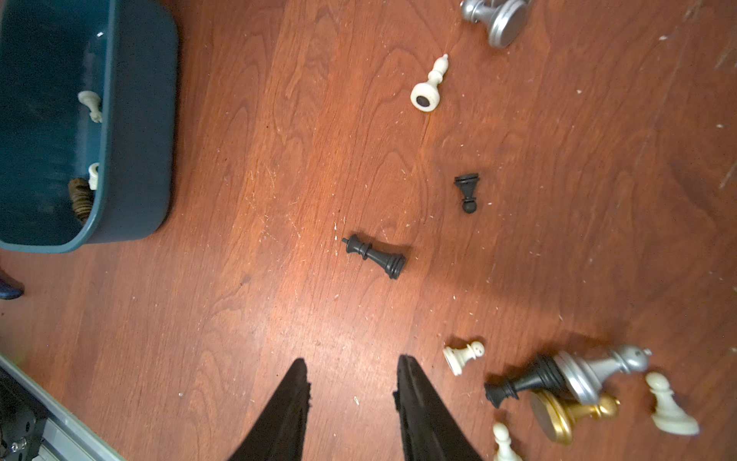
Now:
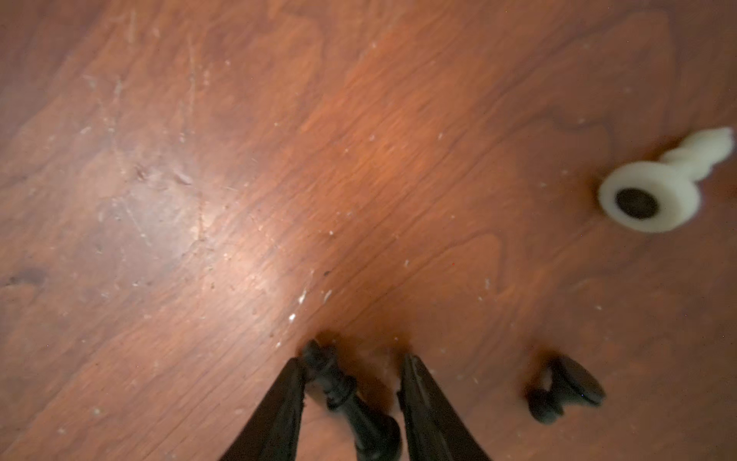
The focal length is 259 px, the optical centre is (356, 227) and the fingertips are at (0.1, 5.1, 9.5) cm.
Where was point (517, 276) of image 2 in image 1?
[413, 159]
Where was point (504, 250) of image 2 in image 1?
[400, 154]
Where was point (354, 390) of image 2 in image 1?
[371, 247]
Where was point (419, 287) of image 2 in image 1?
[377, 192]
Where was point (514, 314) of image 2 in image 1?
[425, 175]
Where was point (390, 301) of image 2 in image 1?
[369, 205]
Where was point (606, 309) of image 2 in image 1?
[466, 143]
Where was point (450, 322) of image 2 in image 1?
[399, 197]
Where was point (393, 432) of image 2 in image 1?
[398, 256]
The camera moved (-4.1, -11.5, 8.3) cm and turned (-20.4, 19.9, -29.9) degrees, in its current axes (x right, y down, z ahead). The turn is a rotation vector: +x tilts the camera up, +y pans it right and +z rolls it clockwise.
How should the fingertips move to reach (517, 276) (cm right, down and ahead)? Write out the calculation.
Match in image 1: (413, 159)
Lens distortion: small
Corrected for the turn = (413, 159) rotated by (20.4, -19.9, 29.9) degrees = (382, 75)
Disparity in y = 75 − 276 = -201 px
Pixels from centre = 75 − 227 = -152 px
Depth = (focal length × move down − pixels from centre × move ahead) / disparity = (259 × (-11.5) − (-152) × 8.3) / (-201) = (-2978.5 − (-1261.6)) / (-201) = -1716.9 / (-201) = 8.5 cm
Right of the camera = (x − centre x) × depth / focal length = (517 − 356) × 8.5 / 259 = 5.3 cm
Down from the camera = (y − centre y) × depth / focal length = (276 − 227) × 8.5 / 259 = 1.6 cm
Offset = (right, down, depth) − fingertips = (5.3, 1.6, 8.5) − (0.1, 5.1, 9.5) = (5.2, -3.5, -1.0) cm
Between the fingers? no
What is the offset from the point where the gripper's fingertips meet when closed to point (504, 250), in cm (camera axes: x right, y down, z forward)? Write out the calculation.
Match in image 1: (400, 154)
Lens distortion: small
Corrected for the turn = (400, 154) rotated by (20.4, -19.9, 29.9) degrees = (374, 60)
Disparity in y = 60 − 250 = -190 px
Pixels from centre = 60 − 227 = -167 px
Depth = (focal length × move down − pixels from centre × move ahead) / disparity = (259 × (-11.5) − (-167) × 8.3) / (-190) = (-2978.5 − (-1386.1)) / (-190) = -1592.4 / (-190) = 8.4 cm
Right of the camera = (x − centre x) × depth / focal length = (504 − 356) × 8.4 / 259 = 4.8 cm
Down from the camera = (y − centre y) × depth / focal length = (250 − 227) × 8.4 / 259 = 0.7 cm
Offset = (right, down, depth) − fingertips = (4.8, 0.7, 8.4) − (0.1, 5.1, 9.5) = (4.7, -4.4, -1.1) cm
Between the fingers? no
